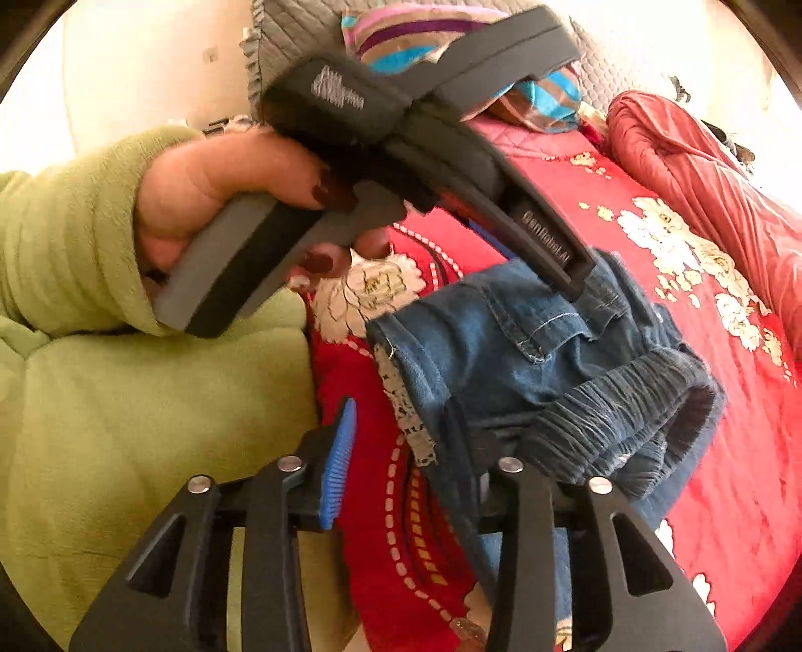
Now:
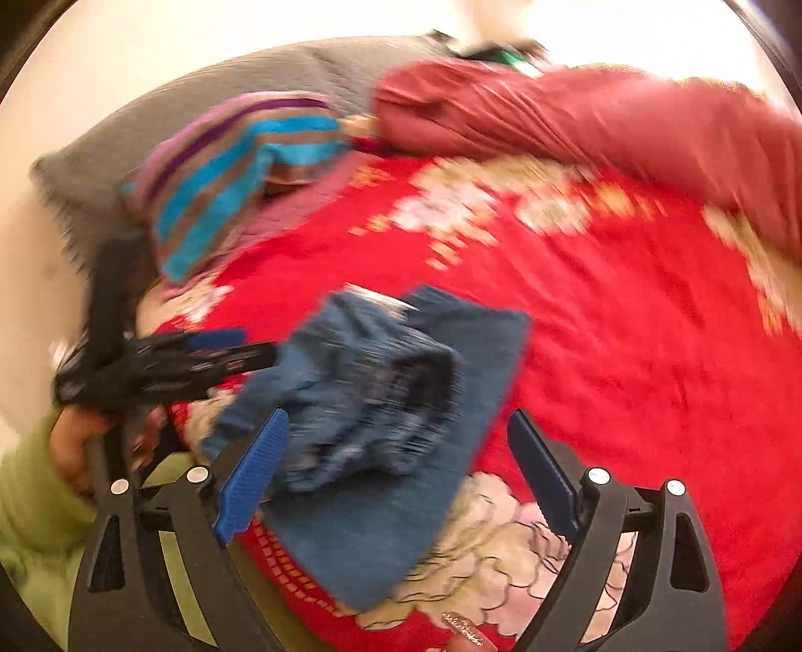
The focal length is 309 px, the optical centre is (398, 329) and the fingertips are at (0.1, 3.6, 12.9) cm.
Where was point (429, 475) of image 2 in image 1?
[639, 509]
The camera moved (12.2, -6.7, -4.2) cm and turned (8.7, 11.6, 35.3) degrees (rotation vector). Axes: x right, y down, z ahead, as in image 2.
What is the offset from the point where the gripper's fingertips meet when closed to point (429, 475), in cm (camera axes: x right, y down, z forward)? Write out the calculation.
Same point in image 1: (639, 509)
Lens distortion: too large to triangulate
Depth by eye ≈ 16.6 cm
Right of the camera ≈ 1.9 cm
Down from the camera ≈ 8.5 cm
From the fingertips = (right, down, depth) - fingertips = (1.9, 8.5, 16.6) - (0.1, 3.6, 12.9) = (1.8, 4.9, 3.7) cm
Would the fingertips close on that exact spot? no
